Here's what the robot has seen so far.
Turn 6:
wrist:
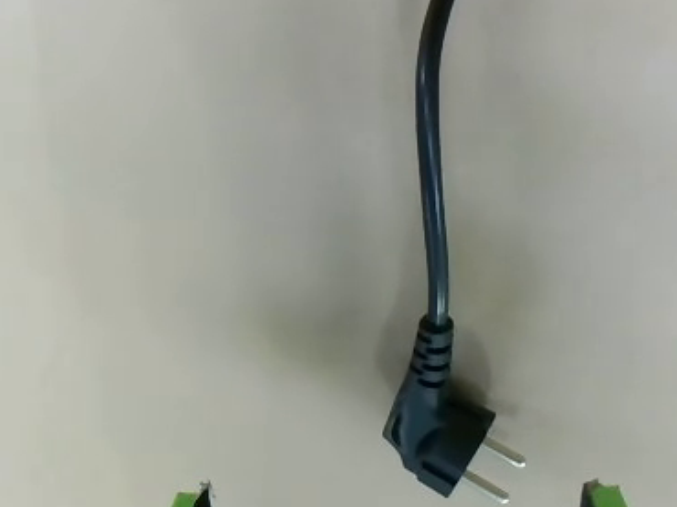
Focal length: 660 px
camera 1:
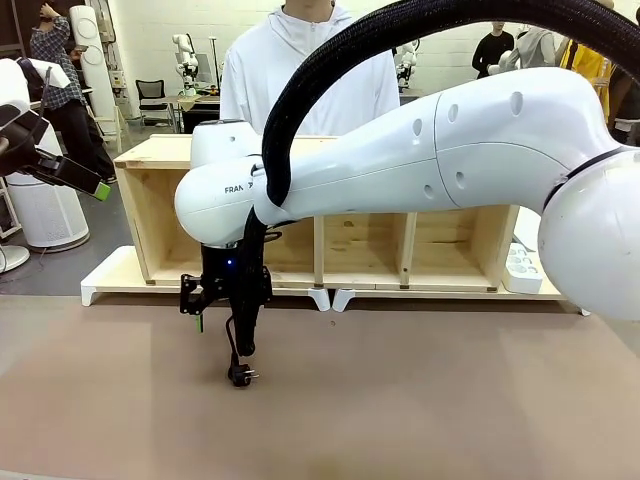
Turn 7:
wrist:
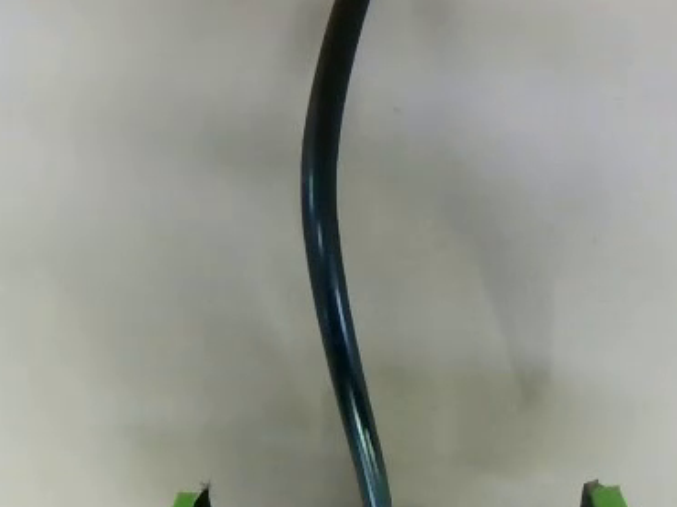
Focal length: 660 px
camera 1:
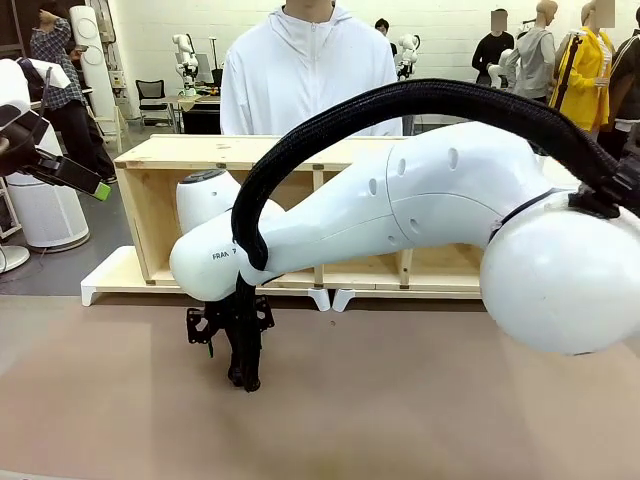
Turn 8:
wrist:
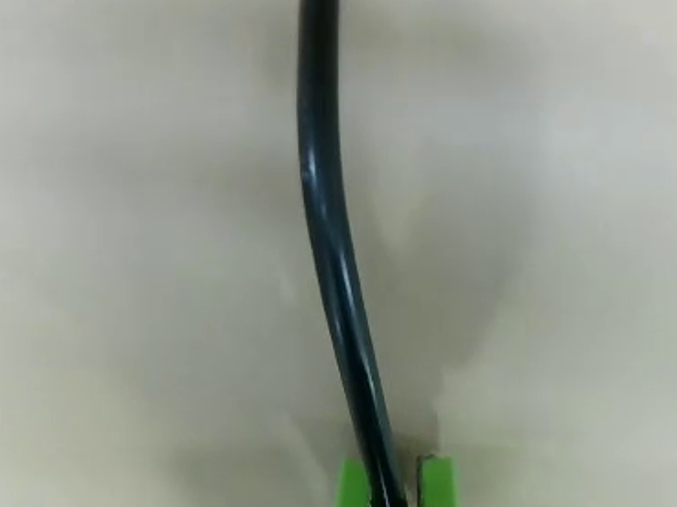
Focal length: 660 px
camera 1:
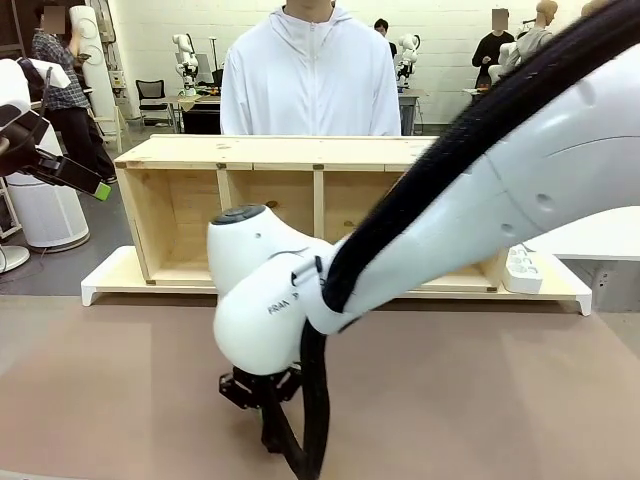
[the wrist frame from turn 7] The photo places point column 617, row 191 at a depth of 15 cm.
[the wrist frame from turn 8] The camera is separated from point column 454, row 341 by 15 cm.
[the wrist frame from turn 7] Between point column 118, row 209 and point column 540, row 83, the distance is 10 cm.
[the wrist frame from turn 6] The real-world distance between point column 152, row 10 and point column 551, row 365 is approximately 19 cm.
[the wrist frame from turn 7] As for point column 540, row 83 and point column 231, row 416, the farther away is point column 231, row 416.
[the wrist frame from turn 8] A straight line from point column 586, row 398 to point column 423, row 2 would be 10 cm long.
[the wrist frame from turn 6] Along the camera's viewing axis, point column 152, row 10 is 22 cm out.
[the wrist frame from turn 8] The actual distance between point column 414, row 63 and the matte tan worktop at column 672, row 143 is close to 6 cm.
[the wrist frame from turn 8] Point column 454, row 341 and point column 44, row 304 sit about 10 cm from each other.
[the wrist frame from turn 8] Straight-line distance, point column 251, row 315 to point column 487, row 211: 6 cm.
